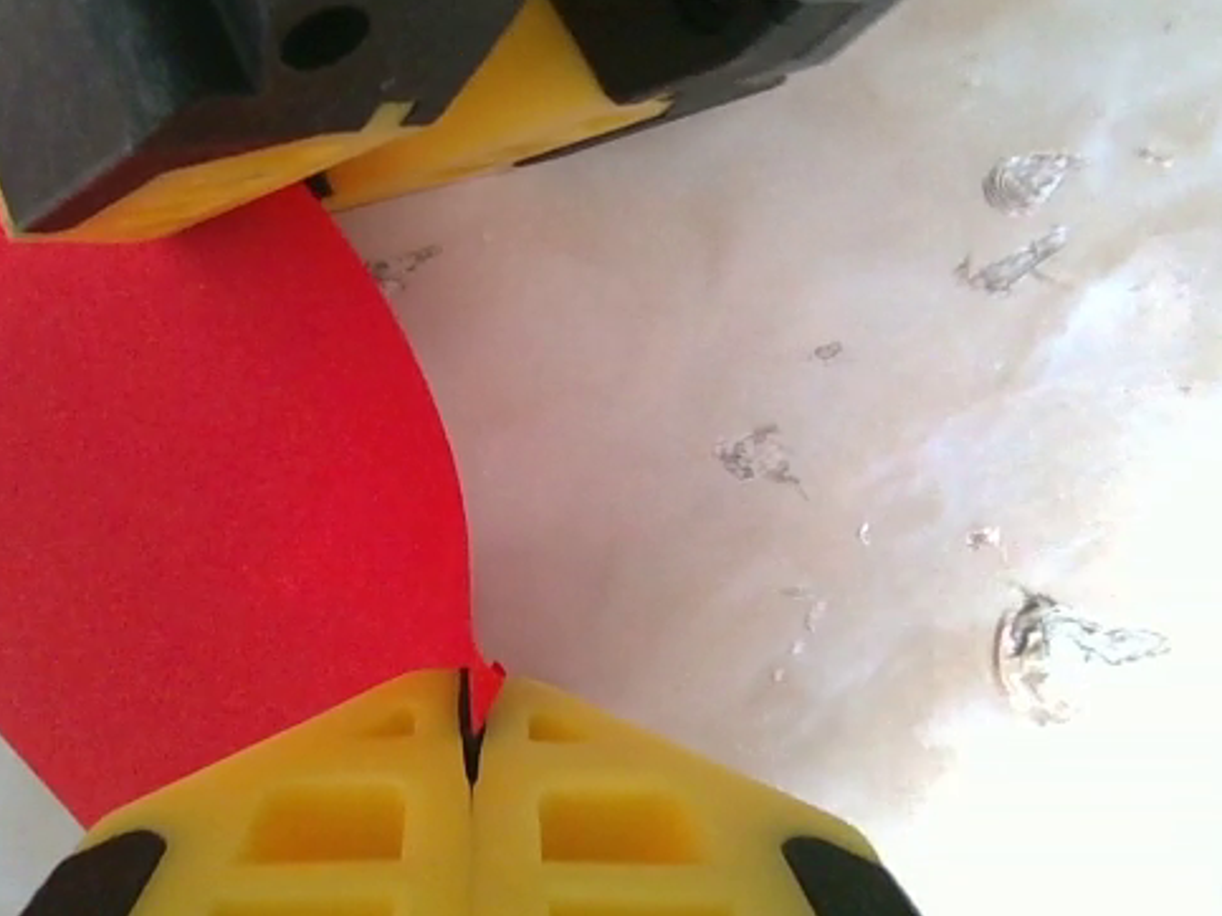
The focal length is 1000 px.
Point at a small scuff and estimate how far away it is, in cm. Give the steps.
Pixel: (1053, 651)
Endpoints: (1055, 722), (1089, 619)
Apparent span = √((1089 - 1055)² + (722 - 619)²) = 108 px
Actual span ≈ 1.3 cm
Distance = focal length × actual span / apparent span = 1000 × 1.3 / 108 = 12.0 cm
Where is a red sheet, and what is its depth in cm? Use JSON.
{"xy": [142, 479], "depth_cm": 14.1}
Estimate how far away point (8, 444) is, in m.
0.145
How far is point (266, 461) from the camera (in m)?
0.137
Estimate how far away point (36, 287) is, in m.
0.144
